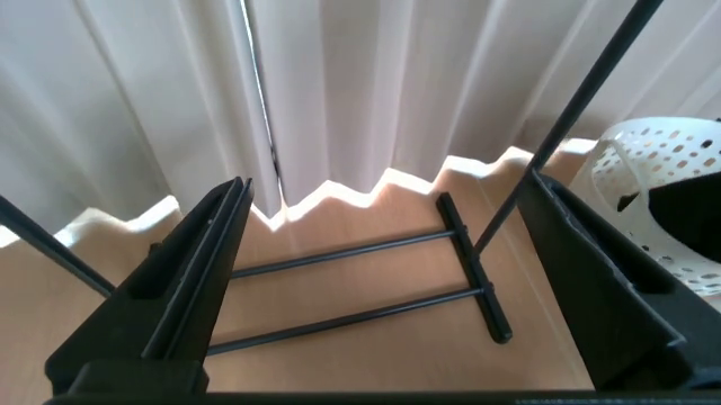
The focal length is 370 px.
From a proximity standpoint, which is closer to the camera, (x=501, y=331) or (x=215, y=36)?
(x=215, y=36)

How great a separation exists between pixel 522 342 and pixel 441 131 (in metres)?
0.540

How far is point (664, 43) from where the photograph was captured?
2.869ft

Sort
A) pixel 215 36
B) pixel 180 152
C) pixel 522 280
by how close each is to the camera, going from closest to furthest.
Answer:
pixel 215 36 → pixel 180 152 → pixel 522 280

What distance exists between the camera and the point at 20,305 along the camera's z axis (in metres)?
0.851

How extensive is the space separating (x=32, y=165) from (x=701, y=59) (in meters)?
1.627

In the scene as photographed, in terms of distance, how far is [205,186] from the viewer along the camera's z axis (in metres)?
0.881

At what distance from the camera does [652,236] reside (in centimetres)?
63.5

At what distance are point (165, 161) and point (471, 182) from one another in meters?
0.829

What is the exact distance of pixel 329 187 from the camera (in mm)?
1061

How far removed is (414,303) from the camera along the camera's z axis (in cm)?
87.5

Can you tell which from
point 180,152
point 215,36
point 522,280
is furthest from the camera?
point 522,280

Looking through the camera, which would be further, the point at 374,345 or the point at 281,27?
the point at 374,345

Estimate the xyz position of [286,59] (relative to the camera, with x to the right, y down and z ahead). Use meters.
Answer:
(-0.124, -0.259, 0.661)

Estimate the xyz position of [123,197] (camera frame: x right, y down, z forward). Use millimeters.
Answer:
(-555, -12, 873)

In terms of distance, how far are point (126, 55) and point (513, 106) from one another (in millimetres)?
850

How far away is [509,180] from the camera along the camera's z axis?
1123 millimetres

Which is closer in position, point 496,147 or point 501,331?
point 501,331

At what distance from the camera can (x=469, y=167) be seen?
1133mm

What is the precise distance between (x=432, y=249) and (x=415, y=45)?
505mm

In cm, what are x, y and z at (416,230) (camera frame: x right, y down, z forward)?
(16.6, 7.6, 100.6)

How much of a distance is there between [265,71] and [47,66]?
34.4 cm

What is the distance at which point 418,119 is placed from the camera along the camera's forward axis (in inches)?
36.12
